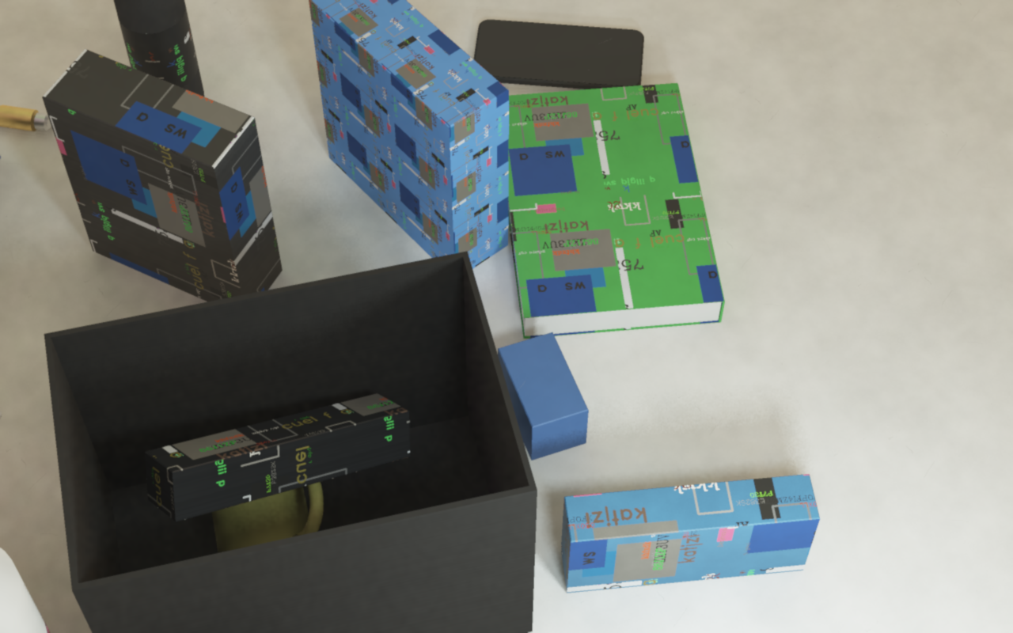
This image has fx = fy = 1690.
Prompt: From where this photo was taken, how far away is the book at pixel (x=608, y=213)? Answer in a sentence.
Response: The depth is 1.47 m.

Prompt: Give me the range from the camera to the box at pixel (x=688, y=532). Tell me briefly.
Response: Estimated at 1.23 m.

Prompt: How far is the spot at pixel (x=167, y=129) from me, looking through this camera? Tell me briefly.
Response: Somewhere near 1.30 m.

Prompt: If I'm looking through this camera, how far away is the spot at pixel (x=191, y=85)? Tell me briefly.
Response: 1.55 m.

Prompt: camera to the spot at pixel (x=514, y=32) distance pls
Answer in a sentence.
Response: That's 1.62 m.

